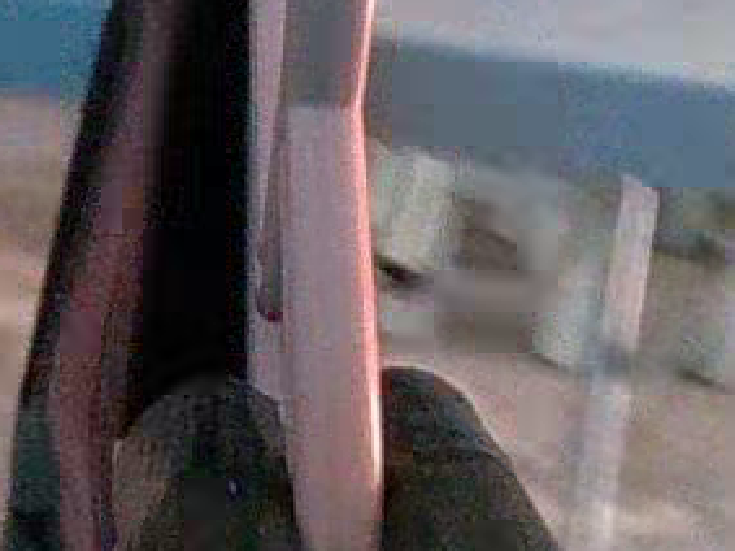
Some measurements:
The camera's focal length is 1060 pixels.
**Estimate the camera's range to the spot at (710, 79). In centimetres, please. Roughly is fine. Leave out the unit.**
37

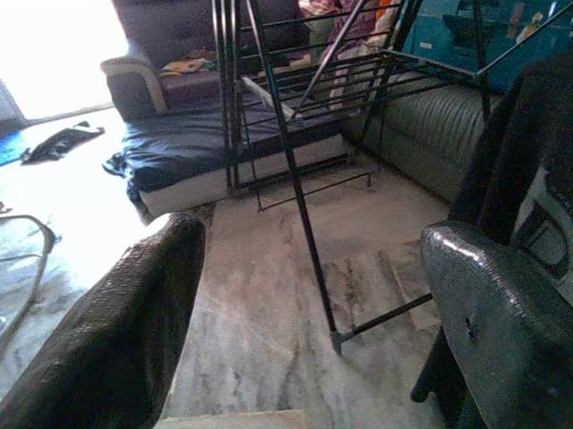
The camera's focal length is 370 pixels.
**Estimate the camera's range to the black metal drying rack @ (295, 179). In centimetres, please. Roughly is fine. Leave out the unit.**
75

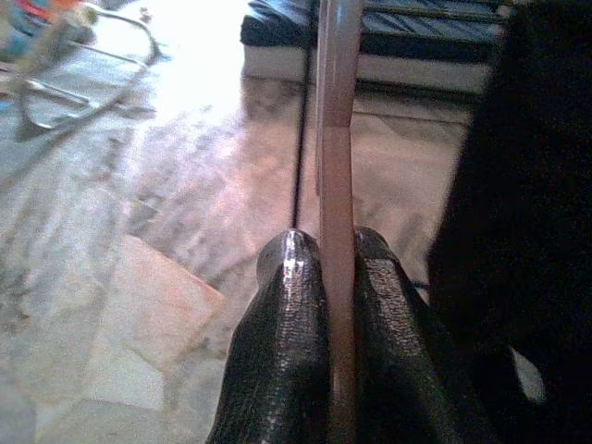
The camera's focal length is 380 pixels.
**Estimate the camera's range to the spot at (385, 277). In centimetres, please. Roughly is fine. Leave out the unit.**
7

